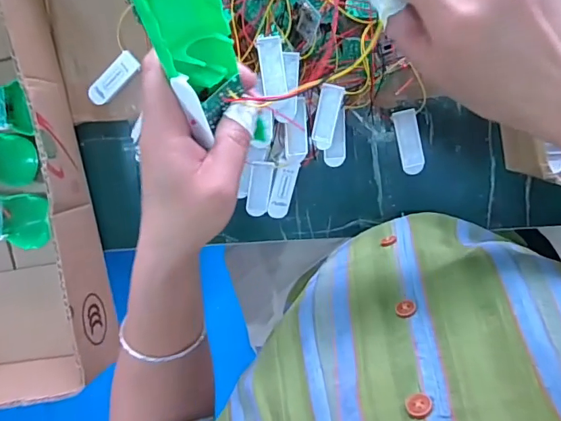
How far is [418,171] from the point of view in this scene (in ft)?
1.356

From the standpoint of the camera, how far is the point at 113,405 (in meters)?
0.337

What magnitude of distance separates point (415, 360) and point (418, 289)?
0.051 m

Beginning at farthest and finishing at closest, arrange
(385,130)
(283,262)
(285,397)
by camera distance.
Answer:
(283,262) > (385,130) > (285,397)

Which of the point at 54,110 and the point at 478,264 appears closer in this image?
the point at 478,264

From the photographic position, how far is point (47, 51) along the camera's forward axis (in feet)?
1.359

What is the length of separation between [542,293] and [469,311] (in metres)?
0.039

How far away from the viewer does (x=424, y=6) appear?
20.2 cm

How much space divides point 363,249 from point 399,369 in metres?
0.127

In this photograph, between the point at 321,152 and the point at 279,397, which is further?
the point at 321,152

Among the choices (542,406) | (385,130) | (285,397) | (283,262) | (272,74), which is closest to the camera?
(542,406)

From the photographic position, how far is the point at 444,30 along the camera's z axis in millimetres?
201

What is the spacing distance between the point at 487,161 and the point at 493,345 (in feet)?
0.719

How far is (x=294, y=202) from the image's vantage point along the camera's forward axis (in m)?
0.435

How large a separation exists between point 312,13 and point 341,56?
0.046m

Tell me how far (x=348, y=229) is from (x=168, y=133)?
0.796ft

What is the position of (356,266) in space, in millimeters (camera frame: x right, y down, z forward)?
(57, 41, 340)

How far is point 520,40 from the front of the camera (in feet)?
0.646

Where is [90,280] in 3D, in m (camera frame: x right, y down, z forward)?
(-0.178, 0.065, 0.427)

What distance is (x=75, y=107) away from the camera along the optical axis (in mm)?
438

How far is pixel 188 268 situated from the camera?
0.960ft

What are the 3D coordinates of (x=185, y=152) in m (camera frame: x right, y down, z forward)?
(-0.050, -0.031, 0.238)

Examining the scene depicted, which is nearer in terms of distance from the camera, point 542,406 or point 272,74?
point 542,406
